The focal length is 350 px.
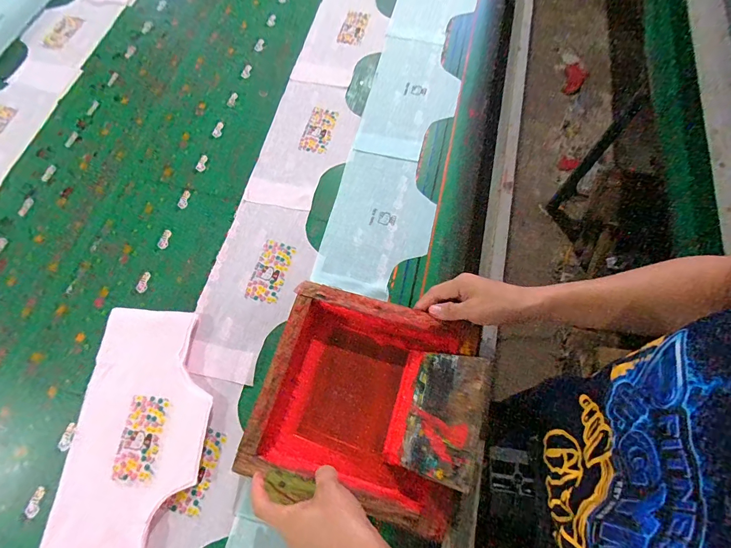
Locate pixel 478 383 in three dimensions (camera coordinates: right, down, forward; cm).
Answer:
(13.1, 12.7, 40.9)

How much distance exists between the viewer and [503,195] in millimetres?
613

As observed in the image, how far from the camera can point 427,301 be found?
484 mm

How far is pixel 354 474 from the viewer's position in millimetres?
452

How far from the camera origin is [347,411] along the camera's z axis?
48.6 centimetres

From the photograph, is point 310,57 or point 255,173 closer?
point 255,173

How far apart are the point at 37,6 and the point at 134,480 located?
986 millimetres

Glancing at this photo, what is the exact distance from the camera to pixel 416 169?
61.2cm

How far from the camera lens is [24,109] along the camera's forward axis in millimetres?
645

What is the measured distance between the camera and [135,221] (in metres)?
0.582

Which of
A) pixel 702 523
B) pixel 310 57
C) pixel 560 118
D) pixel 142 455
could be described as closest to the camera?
pixel 702 523

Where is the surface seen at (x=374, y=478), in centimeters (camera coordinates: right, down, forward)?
(1.2, 26.1, 44.9)

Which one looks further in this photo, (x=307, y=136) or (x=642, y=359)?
(x=307, y=136)

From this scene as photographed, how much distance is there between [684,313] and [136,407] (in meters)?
0.665

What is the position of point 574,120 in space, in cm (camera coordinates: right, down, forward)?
(110.0, -80.8, 185.4)

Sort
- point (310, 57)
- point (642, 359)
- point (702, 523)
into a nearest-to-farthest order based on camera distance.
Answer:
point (702, 523) < point (642, 359) < point (310, 57)

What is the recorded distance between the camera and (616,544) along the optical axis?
0.866ft

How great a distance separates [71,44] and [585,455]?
1.086 meters

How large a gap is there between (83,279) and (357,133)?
1.664ft

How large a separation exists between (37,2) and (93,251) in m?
0.645

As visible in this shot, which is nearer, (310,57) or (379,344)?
(379,344)

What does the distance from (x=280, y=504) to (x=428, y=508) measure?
0.173m

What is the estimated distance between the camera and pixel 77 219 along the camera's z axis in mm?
579
